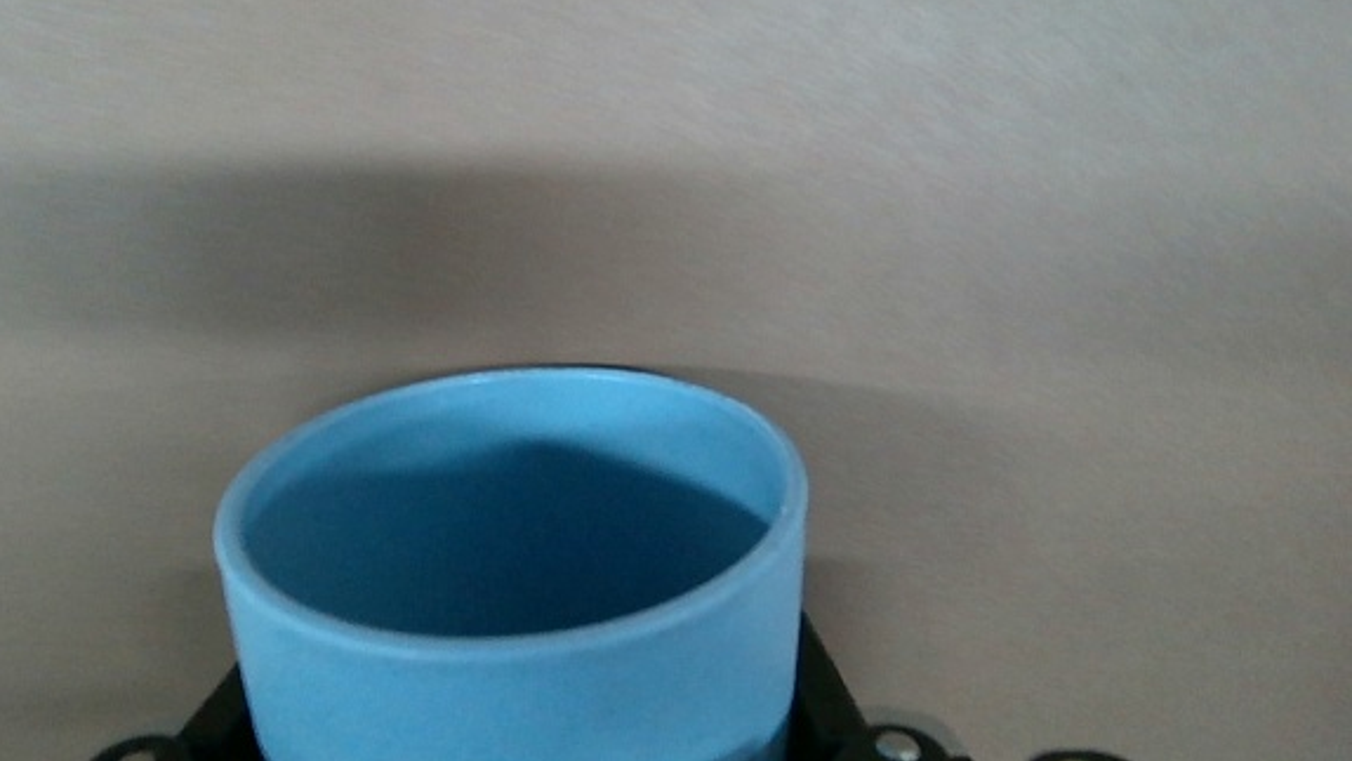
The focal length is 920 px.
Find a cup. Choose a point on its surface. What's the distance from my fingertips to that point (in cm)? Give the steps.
Where the fingertips would meet: at (544, 646), depth ≈ 16.4 cm
Cup: at (512, 587), depth ≈ 16.7 cm
Forward = object depth − fingertip depth = 16.7 − 16.4 = 0.3 cm
Right of the fingertips ≈ -0.6 cm
Down from the fingertips ≈ -1.0 cm
Total distance = √(forward² + right² + down²) = √(0.3² + (-0.6)² + (-1.0)²) = 1.2 cm
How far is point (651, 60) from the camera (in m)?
0.15
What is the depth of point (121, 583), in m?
0.17
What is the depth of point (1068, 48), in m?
0.15
